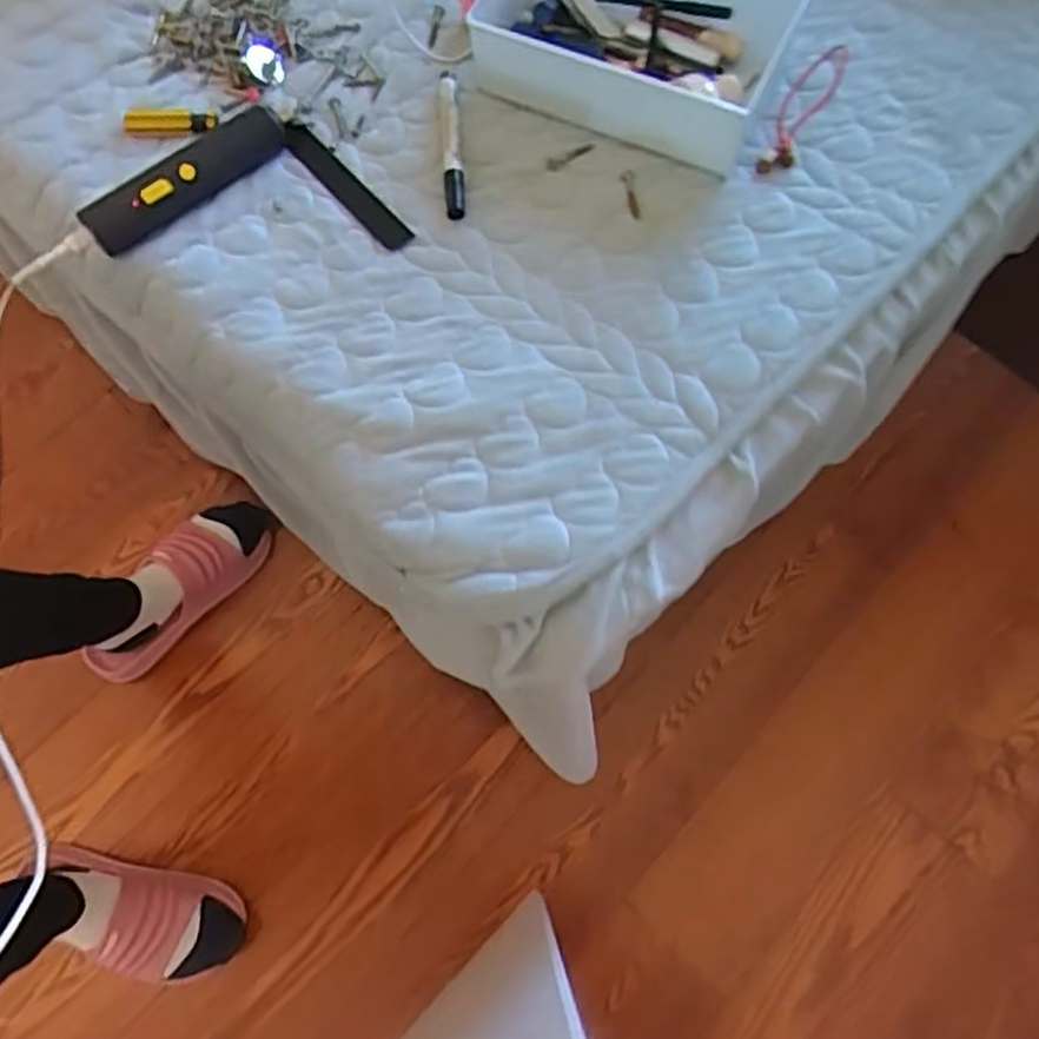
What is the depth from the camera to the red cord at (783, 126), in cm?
63.4
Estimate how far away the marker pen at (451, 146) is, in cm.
61.6
